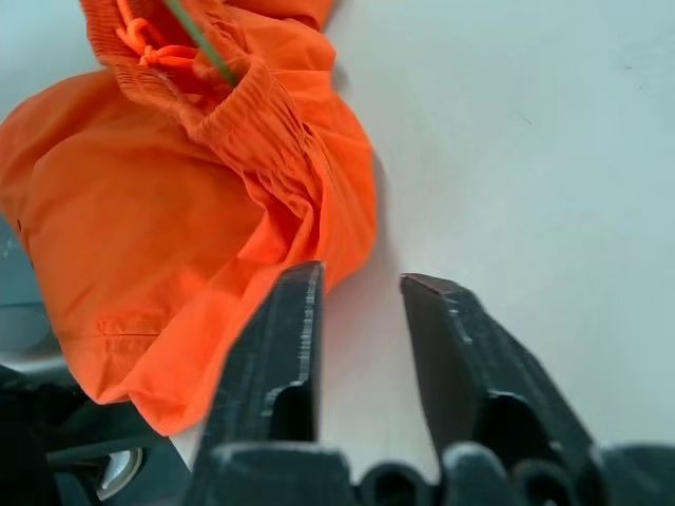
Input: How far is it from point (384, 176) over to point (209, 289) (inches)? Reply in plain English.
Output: 4.7in
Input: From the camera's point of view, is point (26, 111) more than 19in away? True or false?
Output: False.
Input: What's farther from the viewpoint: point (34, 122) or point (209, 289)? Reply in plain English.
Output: The more distant is point (34, 122).
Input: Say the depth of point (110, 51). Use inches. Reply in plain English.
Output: It's about 6.6in away.
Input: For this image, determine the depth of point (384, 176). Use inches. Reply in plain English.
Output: I'd estimate 9.5in.
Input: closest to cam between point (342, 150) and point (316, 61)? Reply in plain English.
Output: The closer one is point (342, 150).
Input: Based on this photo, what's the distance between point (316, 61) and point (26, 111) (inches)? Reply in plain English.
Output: Close to 7.0in.
